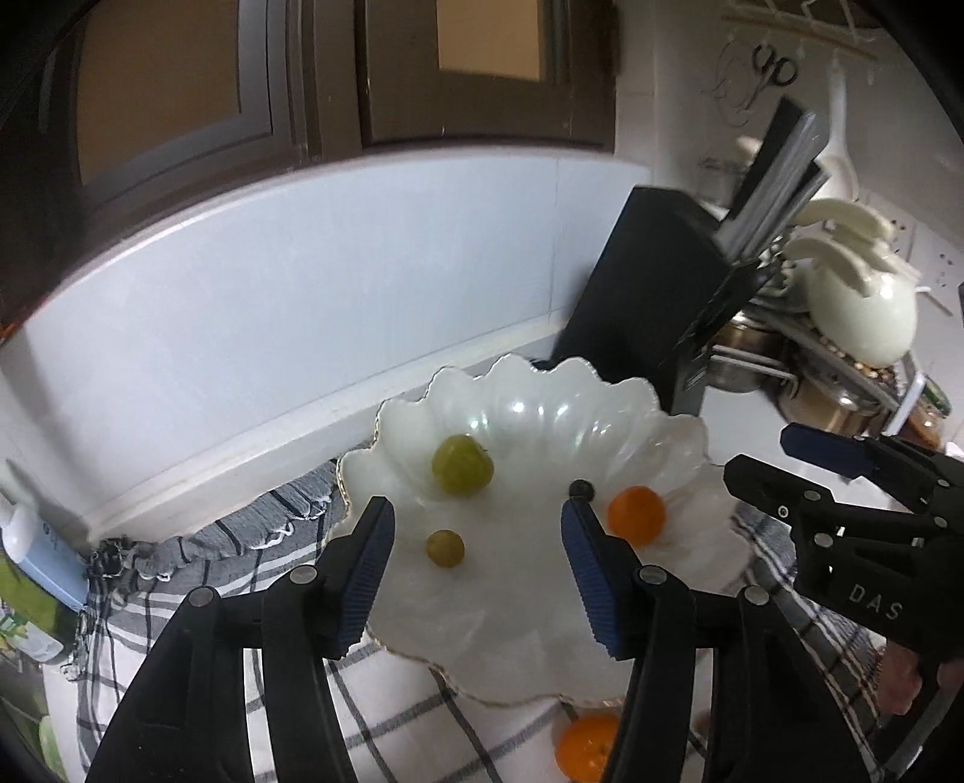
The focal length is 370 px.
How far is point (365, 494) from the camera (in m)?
0.25
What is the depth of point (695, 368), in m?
0.31
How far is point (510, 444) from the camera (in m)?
0.33
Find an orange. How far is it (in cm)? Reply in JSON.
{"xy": [637, 512], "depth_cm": 24.1}
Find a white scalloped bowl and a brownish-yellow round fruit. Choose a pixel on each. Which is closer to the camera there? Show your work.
White scalloped bowl: at (500, 621), depth: about 21.6 cm
Brownish-yellow round fruit: at (443, 547), depth: about 24.2 cm
Depths: 21.6 < 24.2
Answer: white scalloped bowl
